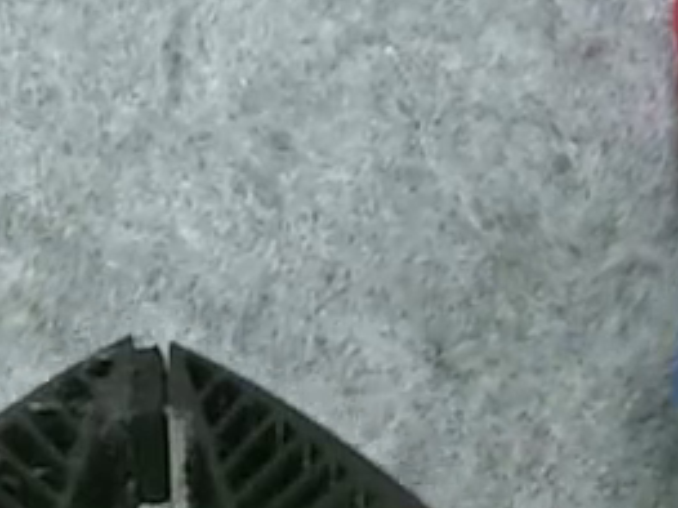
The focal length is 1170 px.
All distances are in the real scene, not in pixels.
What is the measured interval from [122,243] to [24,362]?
0.026 m

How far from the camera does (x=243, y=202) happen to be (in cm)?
20.2

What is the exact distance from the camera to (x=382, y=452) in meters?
0.214

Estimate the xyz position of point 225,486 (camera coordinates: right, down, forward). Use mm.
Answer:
(-11, 22, 111)

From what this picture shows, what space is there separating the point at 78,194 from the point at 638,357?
0.106m

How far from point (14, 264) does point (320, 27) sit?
0.218 ft

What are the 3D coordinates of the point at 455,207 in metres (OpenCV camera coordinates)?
(0.021, -0.008, 0.210)

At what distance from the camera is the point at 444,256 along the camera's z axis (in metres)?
0.211

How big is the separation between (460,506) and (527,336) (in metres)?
0.034

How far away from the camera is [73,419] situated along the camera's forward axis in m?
0.118

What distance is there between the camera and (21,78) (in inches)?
7.54

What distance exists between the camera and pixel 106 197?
19.7 centimetres

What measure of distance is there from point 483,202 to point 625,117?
3.0 cm

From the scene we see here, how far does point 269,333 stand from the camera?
20.6 centimetres

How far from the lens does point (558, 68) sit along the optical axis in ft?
0.690

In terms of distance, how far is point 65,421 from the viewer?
11.8cm

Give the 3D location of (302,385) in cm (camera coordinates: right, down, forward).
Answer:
(-0.6, 2.3, 20.9)

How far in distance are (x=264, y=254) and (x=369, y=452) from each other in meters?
0.041
